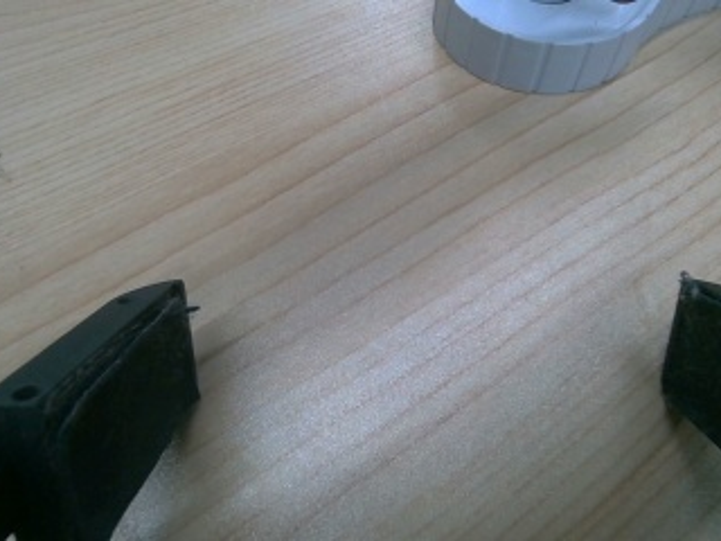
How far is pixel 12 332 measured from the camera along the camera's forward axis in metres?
0.103

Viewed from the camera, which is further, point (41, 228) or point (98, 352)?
point (41, 228)

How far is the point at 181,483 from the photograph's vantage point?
0.290 ft

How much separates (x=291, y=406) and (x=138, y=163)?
0.073m

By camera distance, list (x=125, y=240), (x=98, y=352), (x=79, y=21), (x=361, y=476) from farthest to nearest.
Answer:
(x=79, y=21)
(x=125, y=240)
(x=361, y=476)
(x=98, y=352)

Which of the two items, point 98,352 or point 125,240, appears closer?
point 98,352

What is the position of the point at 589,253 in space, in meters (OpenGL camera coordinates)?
(0.050, 0.004, -0.106)

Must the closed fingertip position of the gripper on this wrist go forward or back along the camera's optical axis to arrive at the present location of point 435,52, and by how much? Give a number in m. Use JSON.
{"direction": "forward", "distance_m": 0.023}

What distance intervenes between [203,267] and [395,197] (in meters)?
0.046

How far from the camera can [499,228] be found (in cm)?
10.9

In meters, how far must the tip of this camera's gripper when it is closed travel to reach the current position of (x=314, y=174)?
0.039

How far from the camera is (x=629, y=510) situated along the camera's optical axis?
0.083 meters

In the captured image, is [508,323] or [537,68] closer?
[508,323]

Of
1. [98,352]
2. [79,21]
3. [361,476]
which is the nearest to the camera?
[98,352]

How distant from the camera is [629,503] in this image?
0.274 ft

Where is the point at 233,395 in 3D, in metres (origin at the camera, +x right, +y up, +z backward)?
(-0.025, -0.024, -0.095)

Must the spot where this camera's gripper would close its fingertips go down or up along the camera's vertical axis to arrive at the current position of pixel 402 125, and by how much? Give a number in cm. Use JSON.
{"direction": "up", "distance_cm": 4.5}

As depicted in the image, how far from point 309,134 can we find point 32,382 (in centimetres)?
8.6

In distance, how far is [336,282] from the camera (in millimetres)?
105

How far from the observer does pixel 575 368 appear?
0.310ft

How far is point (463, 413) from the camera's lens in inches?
3.61

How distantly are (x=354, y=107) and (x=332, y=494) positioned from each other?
0.092m

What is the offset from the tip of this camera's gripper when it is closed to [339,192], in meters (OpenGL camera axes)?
(-0.018, 0.026, -0.003)

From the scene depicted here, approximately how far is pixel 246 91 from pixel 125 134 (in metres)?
0.033

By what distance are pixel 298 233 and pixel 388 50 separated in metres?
0.063

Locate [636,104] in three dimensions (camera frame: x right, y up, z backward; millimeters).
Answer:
(72, 43, -125)

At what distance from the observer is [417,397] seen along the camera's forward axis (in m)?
0.093
